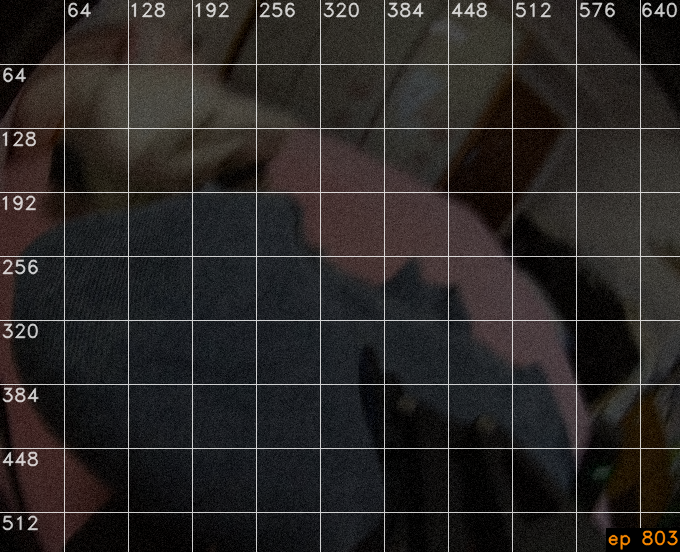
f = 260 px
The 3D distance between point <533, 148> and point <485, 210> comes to 1.0 meters.
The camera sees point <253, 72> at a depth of 1.5 meters.
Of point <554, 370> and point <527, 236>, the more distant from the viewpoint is point <527, 236>.
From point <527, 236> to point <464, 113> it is 1.1 meters.
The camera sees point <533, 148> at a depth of 1.9 meters.
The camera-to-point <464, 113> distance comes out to 1.5 meters.
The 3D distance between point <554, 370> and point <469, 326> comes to 0.3 meters.
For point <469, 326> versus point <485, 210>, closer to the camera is point <469, 326>.
